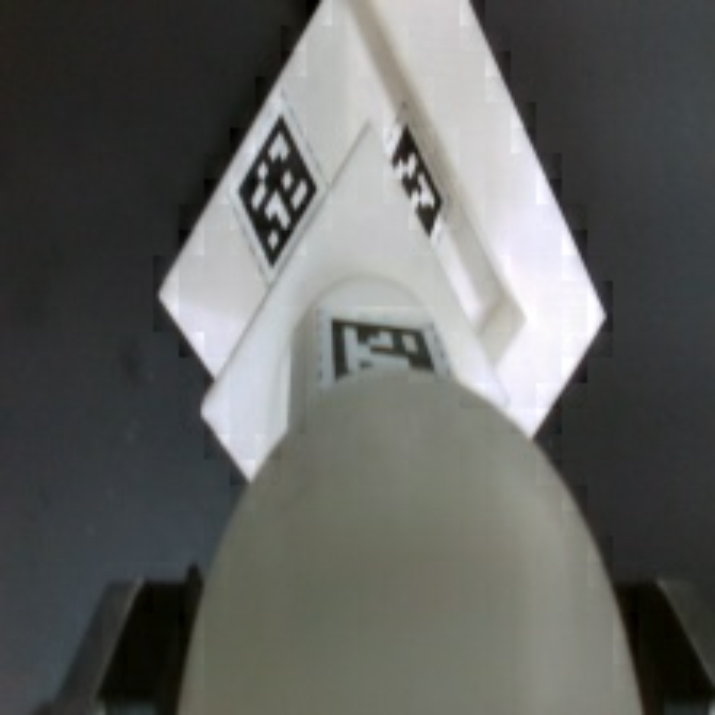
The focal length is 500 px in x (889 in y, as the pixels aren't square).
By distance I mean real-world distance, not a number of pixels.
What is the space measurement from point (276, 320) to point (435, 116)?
0.063 m

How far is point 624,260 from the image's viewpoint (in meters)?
0.198

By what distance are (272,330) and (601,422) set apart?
0.149 meters

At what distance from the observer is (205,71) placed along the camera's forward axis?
6.68 inches

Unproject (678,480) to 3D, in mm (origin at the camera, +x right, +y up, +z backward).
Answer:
(135, -31, -217)

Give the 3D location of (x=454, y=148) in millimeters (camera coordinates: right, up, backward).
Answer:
(28, 35, -153)

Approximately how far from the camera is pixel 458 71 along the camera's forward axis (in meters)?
0.149

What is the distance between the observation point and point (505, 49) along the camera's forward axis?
180mm

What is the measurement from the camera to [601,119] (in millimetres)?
188

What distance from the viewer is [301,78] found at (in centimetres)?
16.2

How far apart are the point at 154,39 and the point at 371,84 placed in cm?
7.2

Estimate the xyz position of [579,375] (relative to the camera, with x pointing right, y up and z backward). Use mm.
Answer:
(87, -5, -203)

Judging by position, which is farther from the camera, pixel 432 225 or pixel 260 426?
pixel 432 225

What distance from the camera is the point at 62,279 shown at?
0.175 meters

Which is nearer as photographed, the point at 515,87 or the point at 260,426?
the point at 260,426

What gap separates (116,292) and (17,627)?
87mm

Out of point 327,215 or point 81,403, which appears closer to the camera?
point 327,215

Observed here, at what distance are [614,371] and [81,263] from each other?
0.203 m

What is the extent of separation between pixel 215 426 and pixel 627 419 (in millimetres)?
169

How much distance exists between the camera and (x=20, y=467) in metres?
0.184

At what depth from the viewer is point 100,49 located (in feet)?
0.541

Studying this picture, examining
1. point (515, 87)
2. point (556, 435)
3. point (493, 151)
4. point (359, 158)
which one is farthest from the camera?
point (556, 435)

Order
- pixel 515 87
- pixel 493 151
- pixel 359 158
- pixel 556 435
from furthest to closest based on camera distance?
pixel 556 435, pixel 515 87, pixel 493 151, pixel 359 158
